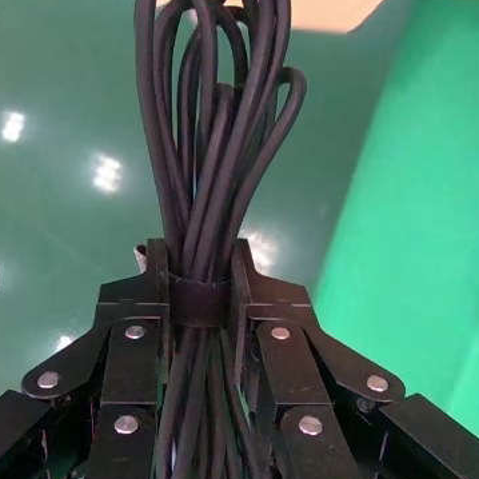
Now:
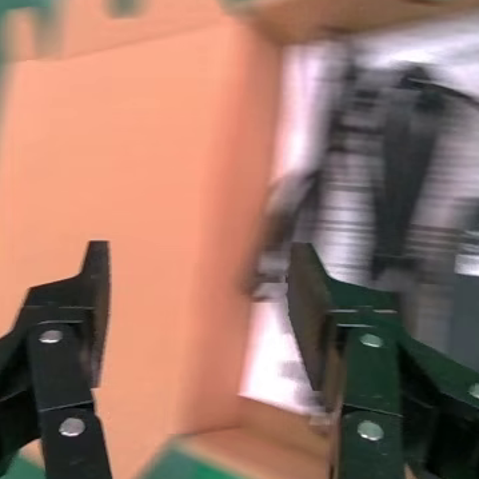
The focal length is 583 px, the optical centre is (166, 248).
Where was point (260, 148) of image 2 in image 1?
out of view
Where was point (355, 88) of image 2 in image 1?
out of view
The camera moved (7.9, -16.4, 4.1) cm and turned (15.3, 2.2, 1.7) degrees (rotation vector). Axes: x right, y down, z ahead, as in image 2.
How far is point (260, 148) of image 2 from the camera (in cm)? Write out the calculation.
Same point in image 1: out of view, so can't triangulate
Depth by eye ≈ 39.4 cm
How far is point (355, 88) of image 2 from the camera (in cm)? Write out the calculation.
Same point in image 1: out of view, so can't triangulate
Depth by eye ≈ 34.8 cm
